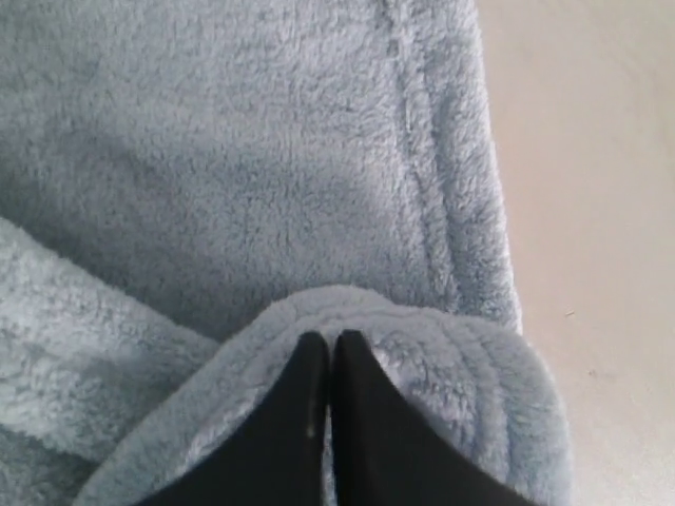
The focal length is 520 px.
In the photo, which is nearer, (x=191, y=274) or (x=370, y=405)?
(x=370, y=405)

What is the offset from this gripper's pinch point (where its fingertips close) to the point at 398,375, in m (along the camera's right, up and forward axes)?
(0.016, -0.003, 0.007)

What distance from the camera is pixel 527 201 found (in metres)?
0.16

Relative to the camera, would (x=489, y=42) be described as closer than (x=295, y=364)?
No

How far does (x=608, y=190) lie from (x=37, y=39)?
0.17 meters

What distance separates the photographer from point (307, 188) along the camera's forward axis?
15.1cm

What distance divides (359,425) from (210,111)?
0.10 metres

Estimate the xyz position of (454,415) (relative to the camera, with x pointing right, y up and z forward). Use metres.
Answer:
(0.028, -0.044, 0.126)

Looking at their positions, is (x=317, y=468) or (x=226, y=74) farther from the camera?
(x=226, y=74)

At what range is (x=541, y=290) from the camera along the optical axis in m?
0.17

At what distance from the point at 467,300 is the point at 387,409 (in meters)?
0.09

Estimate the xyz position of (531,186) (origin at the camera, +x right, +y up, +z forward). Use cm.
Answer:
(6.0, 1.4, 16.0)

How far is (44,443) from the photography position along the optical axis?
132mm

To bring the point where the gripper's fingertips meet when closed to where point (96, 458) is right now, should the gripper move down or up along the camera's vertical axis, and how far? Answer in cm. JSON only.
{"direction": "down", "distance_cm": 2.7}

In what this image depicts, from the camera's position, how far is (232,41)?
141 mm

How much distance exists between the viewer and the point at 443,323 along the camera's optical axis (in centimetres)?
13.6

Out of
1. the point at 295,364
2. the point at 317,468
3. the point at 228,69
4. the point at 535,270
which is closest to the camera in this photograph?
the point at 317,468

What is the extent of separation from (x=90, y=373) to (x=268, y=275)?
53 millimetres

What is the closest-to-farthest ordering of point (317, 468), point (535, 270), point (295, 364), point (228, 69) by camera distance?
point (317, 468) → point (295, 364) → point (228, 69) → point (535, 270)

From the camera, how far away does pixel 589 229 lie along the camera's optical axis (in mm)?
165

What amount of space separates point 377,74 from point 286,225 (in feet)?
0.17

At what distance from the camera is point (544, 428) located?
125mm

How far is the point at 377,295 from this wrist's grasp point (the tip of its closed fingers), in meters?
0.03

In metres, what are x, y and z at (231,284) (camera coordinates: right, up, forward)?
(-0.031, -0.016, 0.154)

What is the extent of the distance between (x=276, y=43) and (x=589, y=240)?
11.3 cm

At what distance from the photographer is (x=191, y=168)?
146 mm

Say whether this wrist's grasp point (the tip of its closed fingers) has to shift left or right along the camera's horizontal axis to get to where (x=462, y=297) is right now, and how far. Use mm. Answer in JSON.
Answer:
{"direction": "right", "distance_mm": 40}
